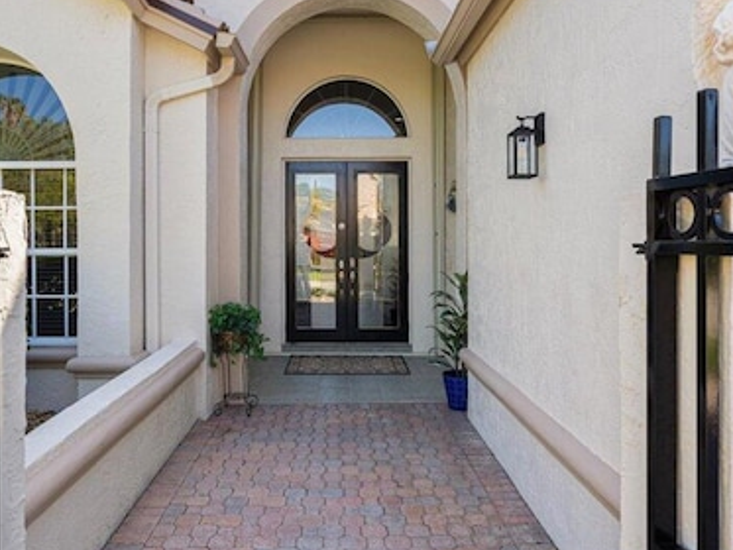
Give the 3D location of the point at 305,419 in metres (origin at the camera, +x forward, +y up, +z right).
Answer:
(6.28, -1.43, -0.62)

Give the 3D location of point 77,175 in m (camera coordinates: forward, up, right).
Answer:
(5.56, 0.92, -2.68)

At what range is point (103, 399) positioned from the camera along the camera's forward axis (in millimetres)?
3916

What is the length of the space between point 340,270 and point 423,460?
456 centimetres

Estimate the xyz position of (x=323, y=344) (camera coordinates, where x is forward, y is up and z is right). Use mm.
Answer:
(9418, -1035, -673)

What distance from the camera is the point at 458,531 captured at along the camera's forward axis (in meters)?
3.97

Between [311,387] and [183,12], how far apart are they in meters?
4.35

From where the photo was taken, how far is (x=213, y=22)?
19.2 feet

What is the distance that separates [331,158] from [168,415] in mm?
5076

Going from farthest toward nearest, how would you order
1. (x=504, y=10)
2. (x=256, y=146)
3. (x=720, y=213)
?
(x=256, y=146)
(x=504, y=10)
(x=720, y=213)

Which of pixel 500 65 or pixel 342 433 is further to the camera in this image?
pixel 342 433

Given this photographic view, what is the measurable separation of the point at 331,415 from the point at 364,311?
3249 mm

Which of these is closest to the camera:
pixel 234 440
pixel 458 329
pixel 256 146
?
pixel 234 440

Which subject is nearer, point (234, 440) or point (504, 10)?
point (504, 10)

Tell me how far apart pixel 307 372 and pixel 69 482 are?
5.09 meters

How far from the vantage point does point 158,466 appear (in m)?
4.83

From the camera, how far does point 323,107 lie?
9.19 meters

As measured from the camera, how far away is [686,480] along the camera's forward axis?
1.97 meters

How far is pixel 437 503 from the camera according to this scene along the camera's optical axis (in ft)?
14.3

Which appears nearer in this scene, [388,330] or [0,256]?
[0,256]

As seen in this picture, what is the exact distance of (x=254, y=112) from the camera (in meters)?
8.78

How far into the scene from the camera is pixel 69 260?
6393mm

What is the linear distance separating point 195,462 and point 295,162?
17.0 feet
